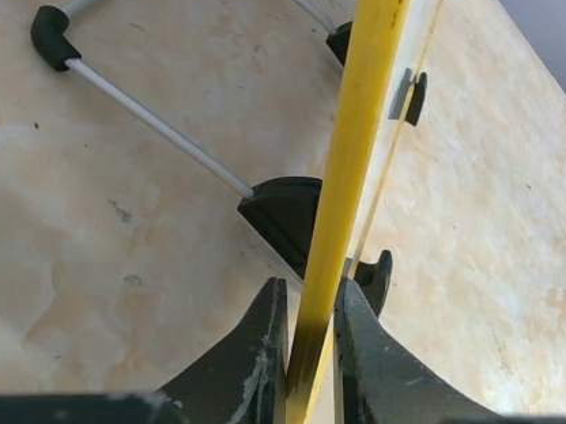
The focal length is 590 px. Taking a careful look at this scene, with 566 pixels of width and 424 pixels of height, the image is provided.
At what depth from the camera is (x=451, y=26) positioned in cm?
53.0

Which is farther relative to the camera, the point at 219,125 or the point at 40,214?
the point at 219,125

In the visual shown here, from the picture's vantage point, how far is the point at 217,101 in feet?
0.882

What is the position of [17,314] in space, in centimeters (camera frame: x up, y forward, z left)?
(-3.0, 17.2, 7.6)

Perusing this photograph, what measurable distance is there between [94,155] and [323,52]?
0.184 metres

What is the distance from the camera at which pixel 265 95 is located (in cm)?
29.7

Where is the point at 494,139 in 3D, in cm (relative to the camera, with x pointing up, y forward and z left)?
(6.1, 48.6, -17.8)

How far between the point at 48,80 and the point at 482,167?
33.0 cm

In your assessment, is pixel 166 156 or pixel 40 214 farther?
pixel 166 156

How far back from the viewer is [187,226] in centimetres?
22.7

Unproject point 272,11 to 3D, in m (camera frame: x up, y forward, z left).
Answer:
(0.114, 0.334, 0.006)

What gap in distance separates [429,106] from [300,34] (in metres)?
0.129

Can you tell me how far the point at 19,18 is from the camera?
0.216 meters

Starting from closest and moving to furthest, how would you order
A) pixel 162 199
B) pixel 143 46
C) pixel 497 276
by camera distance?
1. pixel 162 199
2. pixel 143 46
3. pixel 497 276

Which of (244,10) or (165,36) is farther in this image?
(244,10)

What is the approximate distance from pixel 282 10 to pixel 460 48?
0.807 feet

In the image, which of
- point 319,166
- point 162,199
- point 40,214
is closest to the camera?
point 40,214

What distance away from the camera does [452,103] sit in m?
0.456

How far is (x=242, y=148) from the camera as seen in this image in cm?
26.8

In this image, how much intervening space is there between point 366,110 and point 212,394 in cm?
4.6

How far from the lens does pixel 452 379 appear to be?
0.301 meters

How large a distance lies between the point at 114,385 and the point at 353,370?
113mm

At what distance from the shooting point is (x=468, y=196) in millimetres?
404
